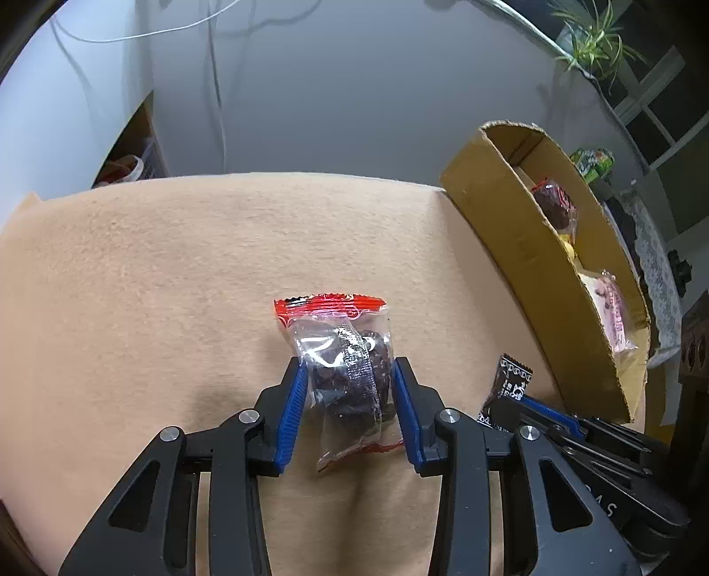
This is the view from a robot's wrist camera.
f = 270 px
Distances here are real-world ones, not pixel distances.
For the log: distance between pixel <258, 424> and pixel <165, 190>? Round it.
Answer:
They're about 14 centimeters apart.
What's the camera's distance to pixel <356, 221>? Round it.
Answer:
I'd say 16 centimeters.
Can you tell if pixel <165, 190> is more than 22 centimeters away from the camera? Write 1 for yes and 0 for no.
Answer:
0
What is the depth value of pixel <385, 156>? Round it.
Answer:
The camera is 61 centimeters from pixel <385, 156>.
